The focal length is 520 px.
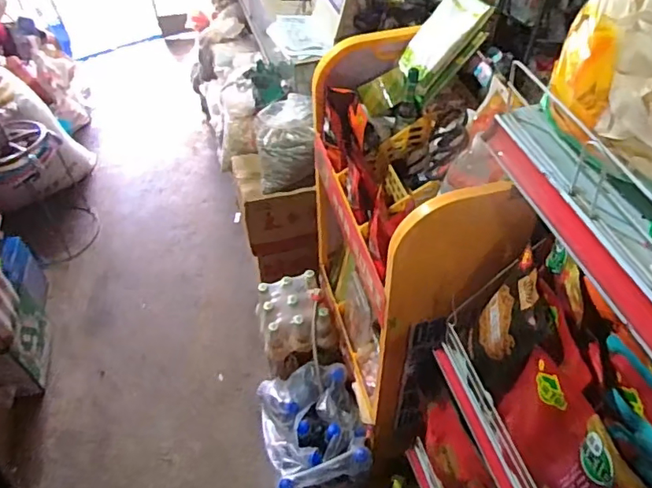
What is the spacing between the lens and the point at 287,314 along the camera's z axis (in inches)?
55.08

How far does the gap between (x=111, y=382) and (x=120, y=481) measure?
329 mm

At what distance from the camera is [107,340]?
1.87m

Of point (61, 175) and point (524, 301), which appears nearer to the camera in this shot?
point (524, 301)

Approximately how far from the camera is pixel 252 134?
1.84 meters

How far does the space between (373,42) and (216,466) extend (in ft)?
4.22

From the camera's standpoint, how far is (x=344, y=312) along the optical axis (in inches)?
53.41

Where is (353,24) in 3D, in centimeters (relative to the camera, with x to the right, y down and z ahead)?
(8.0, -62.8, 150.1)

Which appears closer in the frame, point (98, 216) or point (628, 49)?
point (628, 49)

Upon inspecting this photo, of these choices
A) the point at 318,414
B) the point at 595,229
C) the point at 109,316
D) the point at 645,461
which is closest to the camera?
the point at 595,229

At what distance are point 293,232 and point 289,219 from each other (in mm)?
61

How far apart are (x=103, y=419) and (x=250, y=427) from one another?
0.46m

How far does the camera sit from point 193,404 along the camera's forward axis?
5.608 feet

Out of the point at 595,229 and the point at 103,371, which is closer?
the point at 595,229

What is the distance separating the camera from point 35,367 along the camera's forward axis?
177.8 cm

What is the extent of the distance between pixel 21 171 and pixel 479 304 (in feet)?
6.41

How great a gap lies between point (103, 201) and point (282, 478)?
175.5 cm

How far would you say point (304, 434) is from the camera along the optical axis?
1.25 metres

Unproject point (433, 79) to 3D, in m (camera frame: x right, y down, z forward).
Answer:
(0.202, -0.308, 0.984)

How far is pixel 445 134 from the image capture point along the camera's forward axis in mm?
950

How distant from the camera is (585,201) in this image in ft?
1.40

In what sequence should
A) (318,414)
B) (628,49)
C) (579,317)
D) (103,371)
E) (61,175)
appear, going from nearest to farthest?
(628,49)
(579,317)
(318,414)
(103,371)
(61,175)

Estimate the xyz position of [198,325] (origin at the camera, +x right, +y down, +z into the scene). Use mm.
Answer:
(-462, 296, 1906)
